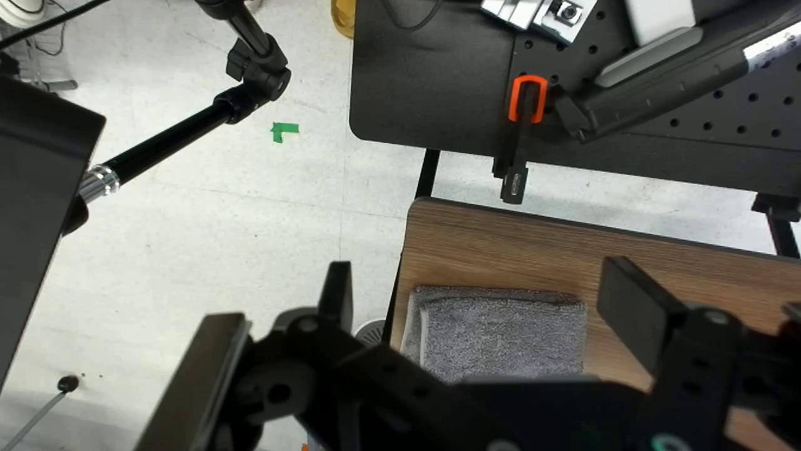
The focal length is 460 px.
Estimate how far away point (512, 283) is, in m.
0.479
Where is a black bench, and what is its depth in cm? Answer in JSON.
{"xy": [432, 81], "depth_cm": 41.9}
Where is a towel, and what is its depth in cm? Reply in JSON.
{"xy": [503, 335], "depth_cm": 47.1}
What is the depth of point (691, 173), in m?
0.409
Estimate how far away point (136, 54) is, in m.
1.219
